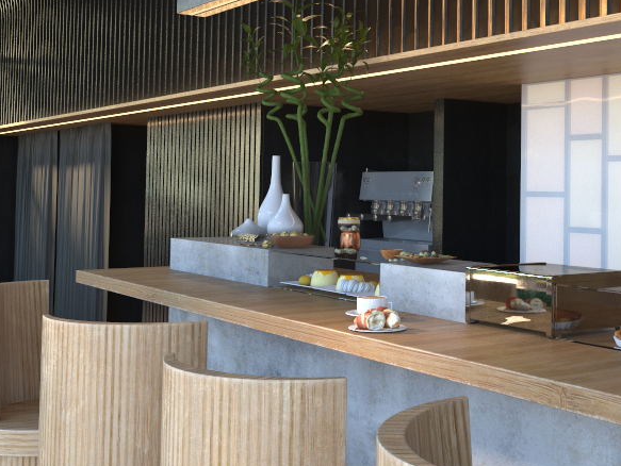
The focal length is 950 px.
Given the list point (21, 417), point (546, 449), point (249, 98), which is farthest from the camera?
point (249, 98)

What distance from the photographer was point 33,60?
9.22 metres

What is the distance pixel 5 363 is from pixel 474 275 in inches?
64.7

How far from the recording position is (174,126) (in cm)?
768

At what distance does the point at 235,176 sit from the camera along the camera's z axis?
673cm

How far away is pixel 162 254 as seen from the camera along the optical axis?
25.8 feet

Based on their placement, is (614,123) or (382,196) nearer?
(614,123)

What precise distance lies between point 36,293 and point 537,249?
8.24ft

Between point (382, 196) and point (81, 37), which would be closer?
point (382, 196)

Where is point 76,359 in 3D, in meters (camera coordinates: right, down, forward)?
(-0.56, 0.30, 2.45)

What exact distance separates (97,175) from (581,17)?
6.51 meters

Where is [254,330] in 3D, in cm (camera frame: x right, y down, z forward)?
(-22, 40, 405)

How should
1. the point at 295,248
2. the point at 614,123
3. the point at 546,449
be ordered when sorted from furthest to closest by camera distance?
1. the point at 614,123
2. the point at 295,248
3. the point at 546,449

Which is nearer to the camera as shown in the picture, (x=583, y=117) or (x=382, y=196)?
(x=583, y=117)

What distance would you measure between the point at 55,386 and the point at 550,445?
1.28m

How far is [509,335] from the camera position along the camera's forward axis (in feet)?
8.53

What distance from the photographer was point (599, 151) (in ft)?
14.7

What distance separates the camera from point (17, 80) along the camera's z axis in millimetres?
9761

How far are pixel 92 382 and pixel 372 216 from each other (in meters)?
4.10

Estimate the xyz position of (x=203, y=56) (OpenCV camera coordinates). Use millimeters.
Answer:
(-653, -1091, 5939)

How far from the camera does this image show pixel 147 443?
2.42 m

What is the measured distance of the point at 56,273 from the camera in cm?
1010

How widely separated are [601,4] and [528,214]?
1.88 m
